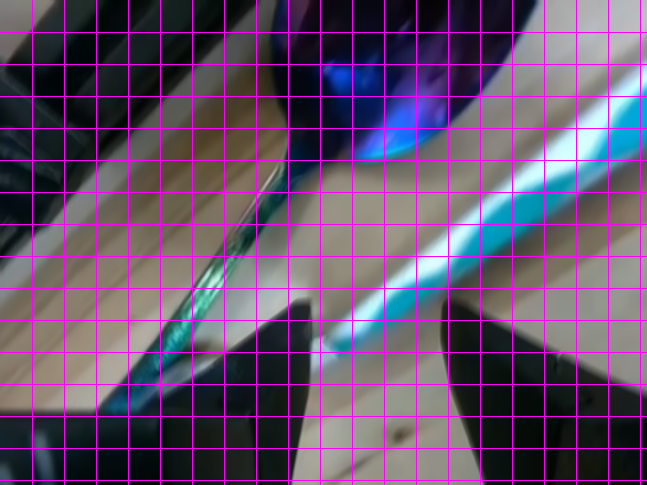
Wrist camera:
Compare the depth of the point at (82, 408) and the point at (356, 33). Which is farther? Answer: point at (82, 408)
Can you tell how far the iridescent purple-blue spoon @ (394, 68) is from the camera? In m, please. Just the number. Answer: 0.082
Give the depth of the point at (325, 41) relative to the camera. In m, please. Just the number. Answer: 0.083
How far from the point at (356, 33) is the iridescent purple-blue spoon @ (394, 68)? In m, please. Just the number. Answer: 0.009
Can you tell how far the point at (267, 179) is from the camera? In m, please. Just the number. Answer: 0.100
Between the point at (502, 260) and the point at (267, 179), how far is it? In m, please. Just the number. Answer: 0.057
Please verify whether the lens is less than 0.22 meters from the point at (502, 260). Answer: Yes
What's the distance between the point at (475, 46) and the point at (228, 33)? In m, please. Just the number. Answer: 0.048
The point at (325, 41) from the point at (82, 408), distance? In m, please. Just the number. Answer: 0.123
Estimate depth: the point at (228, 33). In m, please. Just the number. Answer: 0.087
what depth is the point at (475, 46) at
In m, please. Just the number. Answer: 0.079
